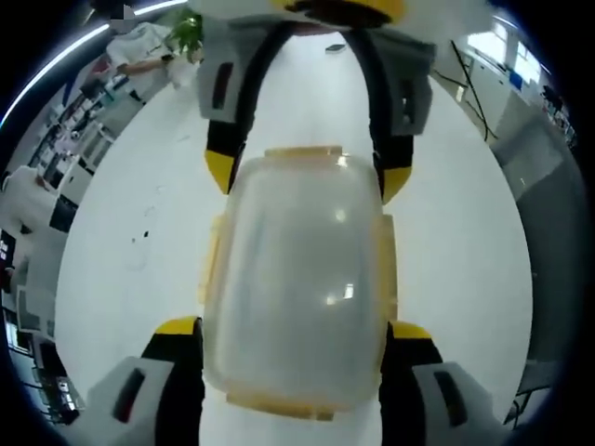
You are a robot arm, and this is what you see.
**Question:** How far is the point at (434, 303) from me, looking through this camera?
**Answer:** Depth: 14.1 cm.

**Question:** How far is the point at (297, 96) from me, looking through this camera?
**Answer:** Depth: 30.7 cm.

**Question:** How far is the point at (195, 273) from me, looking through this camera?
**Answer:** Depth: 19.4 cm.

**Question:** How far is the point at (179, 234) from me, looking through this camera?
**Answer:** Depth: 21.9 cm.

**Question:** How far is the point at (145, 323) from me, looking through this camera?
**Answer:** Depth: 17.7 cm.

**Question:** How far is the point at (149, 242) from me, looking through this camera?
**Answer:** Depth: 22.6 cm.

